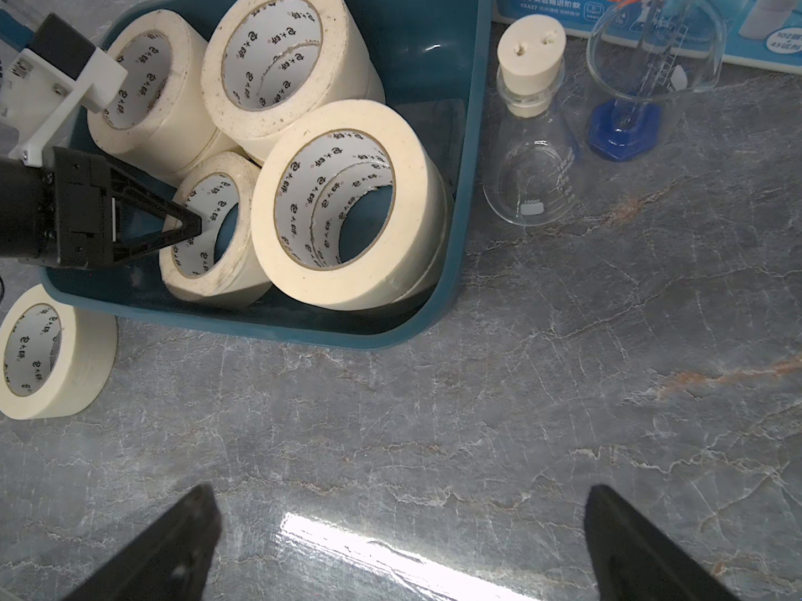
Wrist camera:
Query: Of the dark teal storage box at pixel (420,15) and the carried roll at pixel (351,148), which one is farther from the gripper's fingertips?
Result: the dark teal storage box
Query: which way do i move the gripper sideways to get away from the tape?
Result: right
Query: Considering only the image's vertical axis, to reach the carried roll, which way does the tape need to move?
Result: up
